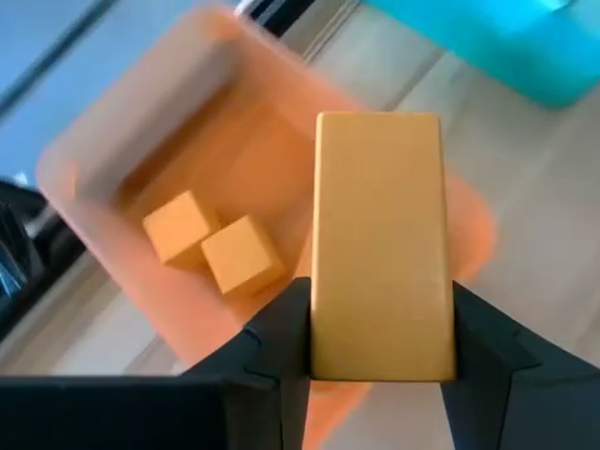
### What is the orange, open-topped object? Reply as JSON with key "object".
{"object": "bin"}

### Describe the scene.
A dark gripper holds a yellow-orange rectangular block close to the camera. Below it, an orange bin with two small yellow-orange cubes inside sits on a pale, wood-like surface. A teal object is partly visible at the top right, and there are black and bluish shapes at the left.

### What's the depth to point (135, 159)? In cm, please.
25

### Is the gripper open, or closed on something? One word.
Closed

